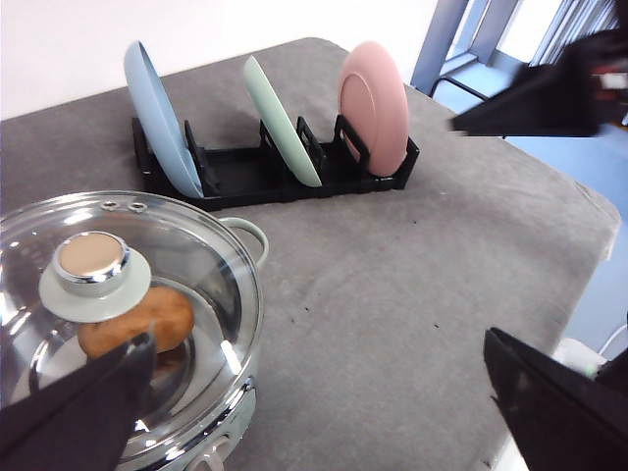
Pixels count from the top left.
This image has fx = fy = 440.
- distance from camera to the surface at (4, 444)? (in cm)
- Maybe 7.3 cm.
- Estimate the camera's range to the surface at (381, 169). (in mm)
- It's about 686 mm away.
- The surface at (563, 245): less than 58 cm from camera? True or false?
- False.
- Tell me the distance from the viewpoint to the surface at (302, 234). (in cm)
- The depth is 62.9 cm.
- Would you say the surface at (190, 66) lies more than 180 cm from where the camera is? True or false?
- False.
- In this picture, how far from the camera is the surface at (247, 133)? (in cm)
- Depth: 77.3 cm.
